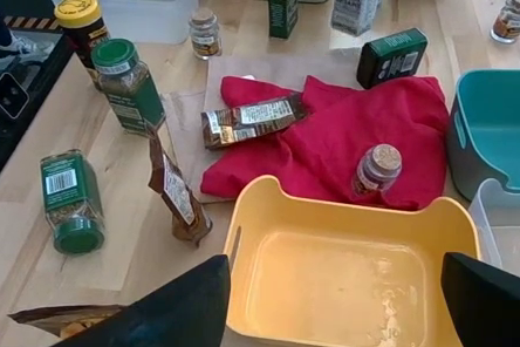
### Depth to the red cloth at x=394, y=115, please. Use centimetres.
46.4

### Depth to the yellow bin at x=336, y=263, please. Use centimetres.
38.8

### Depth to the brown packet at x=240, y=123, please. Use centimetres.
44.5

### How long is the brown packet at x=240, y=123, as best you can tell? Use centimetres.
12.6

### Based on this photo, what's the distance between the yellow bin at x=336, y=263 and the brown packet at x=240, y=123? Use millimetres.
196

